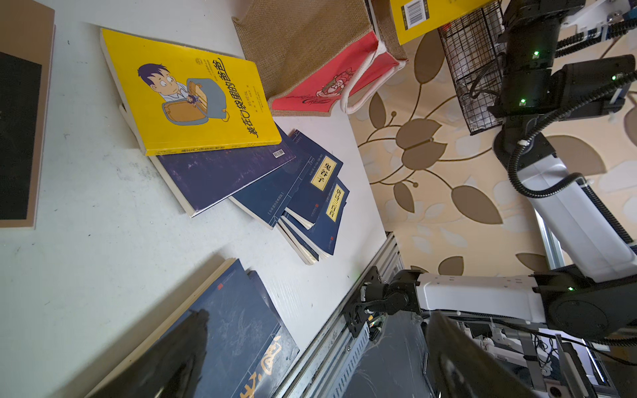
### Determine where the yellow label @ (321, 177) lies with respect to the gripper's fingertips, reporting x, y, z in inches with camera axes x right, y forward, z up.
(0.4, 14.5, 3.6)

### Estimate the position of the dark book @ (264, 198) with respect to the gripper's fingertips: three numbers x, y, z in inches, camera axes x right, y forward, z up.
(-3.4, 10.5, 2.0)

